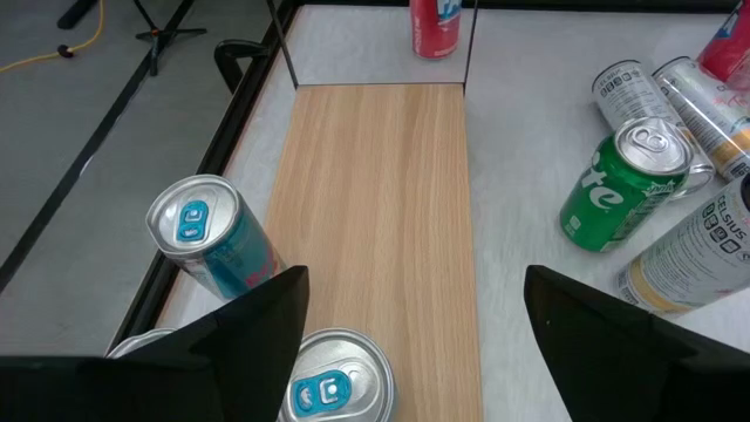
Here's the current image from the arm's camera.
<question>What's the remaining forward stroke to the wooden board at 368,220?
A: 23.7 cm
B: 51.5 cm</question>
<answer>A</answer>
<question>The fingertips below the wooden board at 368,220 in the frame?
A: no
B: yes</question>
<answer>B</answer>
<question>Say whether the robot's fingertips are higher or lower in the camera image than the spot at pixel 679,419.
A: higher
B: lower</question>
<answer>A</answer>
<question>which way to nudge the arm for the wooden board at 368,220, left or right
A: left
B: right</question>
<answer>A</answer>
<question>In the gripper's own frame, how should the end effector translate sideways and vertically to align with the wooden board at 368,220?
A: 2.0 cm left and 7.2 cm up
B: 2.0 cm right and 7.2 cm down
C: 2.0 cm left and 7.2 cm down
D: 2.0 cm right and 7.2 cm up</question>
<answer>C</answer>
